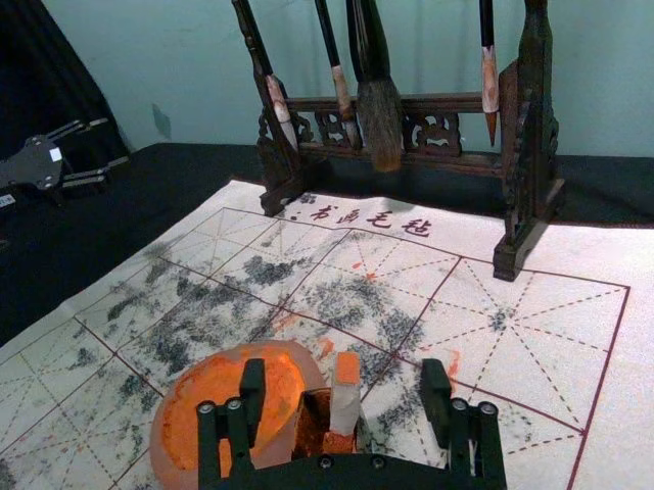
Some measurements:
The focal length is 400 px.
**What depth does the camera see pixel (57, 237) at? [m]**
0.558 meters

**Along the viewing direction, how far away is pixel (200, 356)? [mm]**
291 millimeters

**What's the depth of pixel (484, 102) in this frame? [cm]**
24.2 centimeters

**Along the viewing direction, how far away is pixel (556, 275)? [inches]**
9.9 inches

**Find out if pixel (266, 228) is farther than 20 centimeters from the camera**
Yes

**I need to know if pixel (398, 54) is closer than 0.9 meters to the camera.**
Yes

